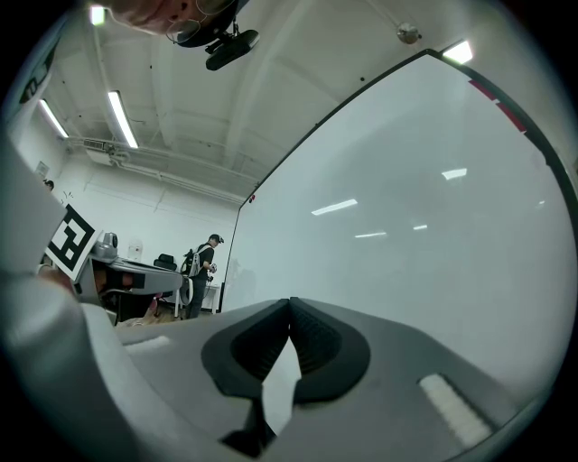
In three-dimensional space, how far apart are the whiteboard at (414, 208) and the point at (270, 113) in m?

2.67 metres

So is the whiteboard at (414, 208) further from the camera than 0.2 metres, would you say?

no

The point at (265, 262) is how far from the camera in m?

0.40 metres

